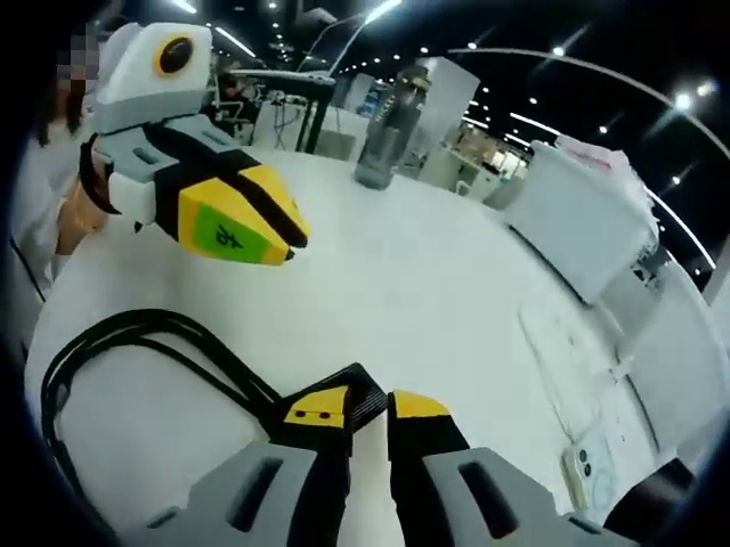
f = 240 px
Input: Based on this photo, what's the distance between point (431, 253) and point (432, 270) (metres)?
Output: 0.041
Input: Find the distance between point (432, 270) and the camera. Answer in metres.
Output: 0.265
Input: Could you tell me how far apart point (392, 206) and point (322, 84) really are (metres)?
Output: 0.409
